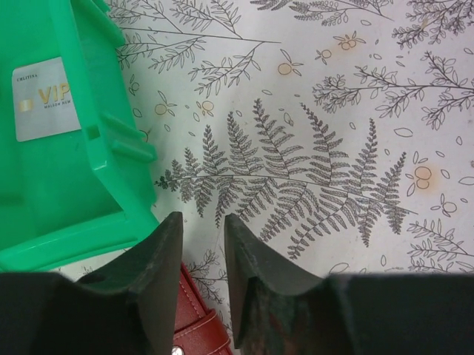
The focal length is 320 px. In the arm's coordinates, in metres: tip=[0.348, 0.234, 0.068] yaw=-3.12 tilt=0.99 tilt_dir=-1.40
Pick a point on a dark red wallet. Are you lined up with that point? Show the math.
Dark red wallet: pixel (200, 338)
Going straight down, the gripper lands at: (224, 217)
Gap right in the picture ≈ -0.012 m
Gap up in the picture ≈ -0.071 m
Picture right, in the arm's axes = (cos(yaw), sin(yaw)) = (cos(-3.12), sin(-3.12)) = (-1.000, -0.022)
Picture up, in the arm's axes = (-sin(yaw), cos(yaw)) = (0.022, -1.000)
Move = gap right × picture right + gap up × picture up = -0.012 × (-1.000, -0.022) + (-0.071) × (0.022, -1.000) = (0.010, 0.071) m
Target = tip + move = (0.348, 0.234) + (0.010, 0.071) = (0.358, 0.305) m
Distance to move = √(0.010² + 0.071²) = 0.072 m
Lined up (within 0.02 m)? 0.072 ≥ 0.02, so no
